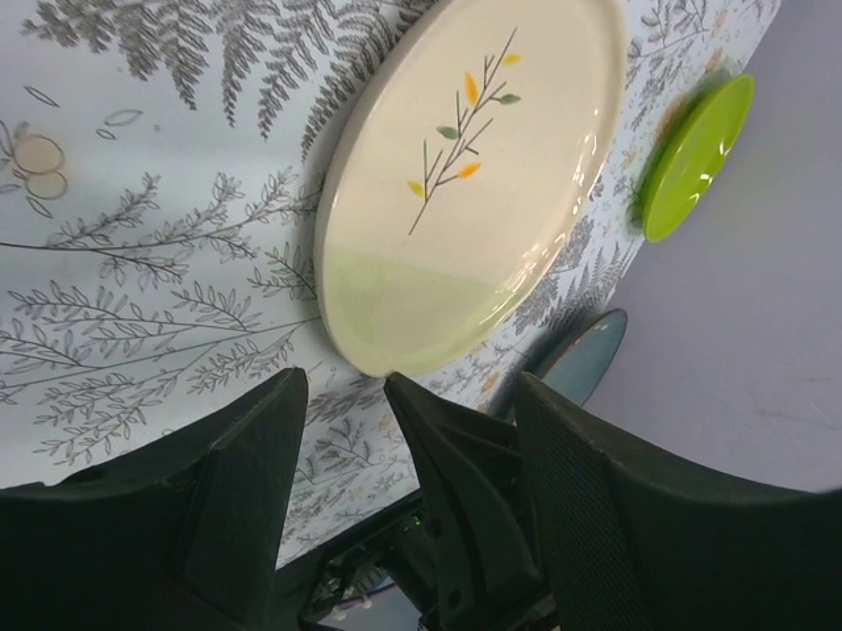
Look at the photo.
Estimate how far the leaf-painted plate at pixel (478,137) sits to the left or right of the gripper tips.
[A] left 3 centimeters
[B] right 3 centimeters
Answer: [B]
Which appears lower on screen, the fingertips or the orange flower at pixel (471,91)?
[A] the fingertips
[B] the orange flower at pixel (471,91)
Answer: [A]
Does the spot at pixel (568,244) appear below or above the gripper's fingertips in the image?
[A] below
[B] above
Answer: [B]
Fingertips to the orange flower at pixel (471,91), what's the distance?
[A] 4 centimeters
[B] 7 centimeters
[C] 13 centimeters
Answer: [C]
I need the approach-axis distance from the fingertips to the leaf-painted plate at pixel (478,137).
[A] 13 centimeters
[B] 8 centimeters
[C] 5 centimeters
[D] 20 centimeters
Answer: [A]
